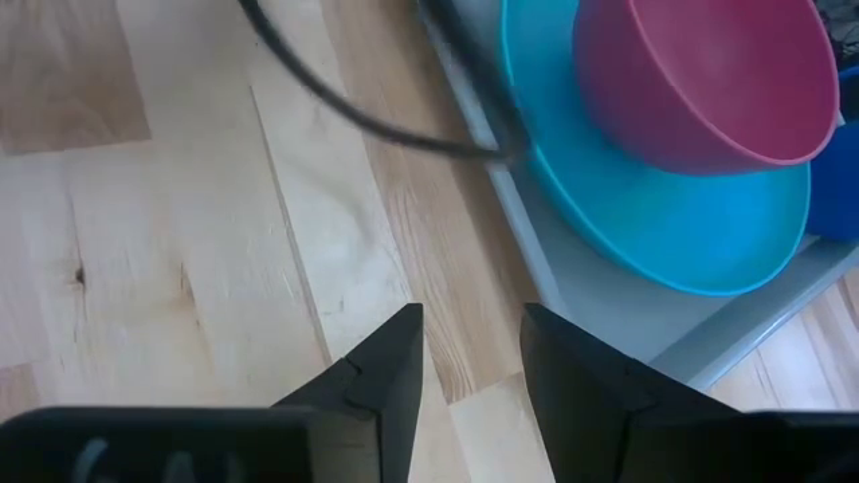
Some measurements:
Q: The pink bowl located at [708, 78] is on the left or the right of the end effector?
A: right
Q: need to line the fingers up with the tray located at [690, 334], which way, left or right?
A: right
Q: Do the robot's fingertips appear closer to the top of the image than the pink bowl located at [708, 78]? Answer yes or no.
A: no
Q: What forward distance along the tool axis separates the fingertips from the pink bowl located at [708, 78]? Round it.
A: 0.20m
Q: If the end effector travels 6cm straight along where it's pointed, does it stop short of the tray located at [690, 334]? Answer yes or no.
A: yes
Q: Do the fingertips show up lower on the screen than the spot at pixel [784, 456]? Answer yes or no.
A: no
